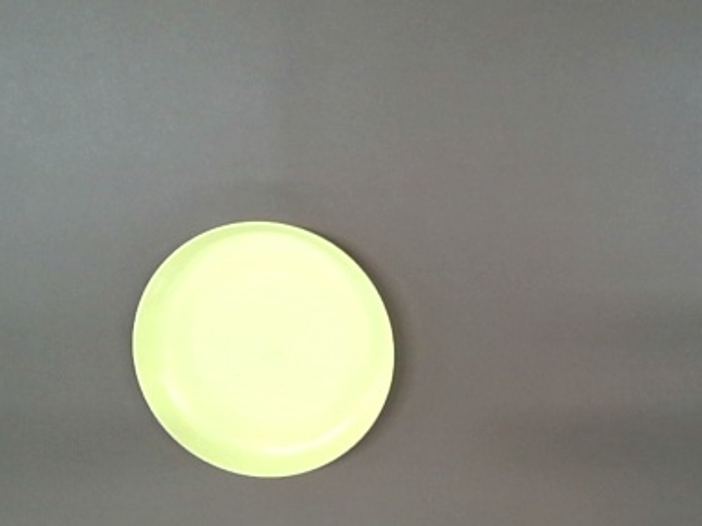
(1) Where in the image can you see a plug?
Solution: plug not found
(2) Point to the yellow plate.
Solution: (x=264, y=349)
